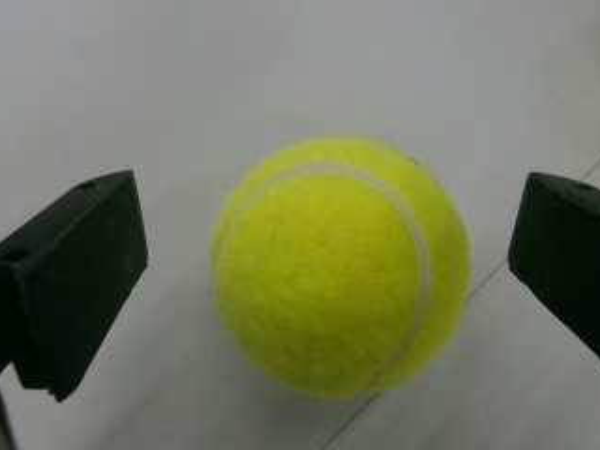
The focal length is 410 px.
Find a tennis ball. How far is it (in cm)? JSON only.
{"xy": [338, 248], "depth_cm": 7.8}
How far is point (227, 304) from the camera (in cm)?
8.9
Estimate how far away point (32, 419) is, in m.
0.124
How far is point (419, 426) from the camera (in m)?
0.131
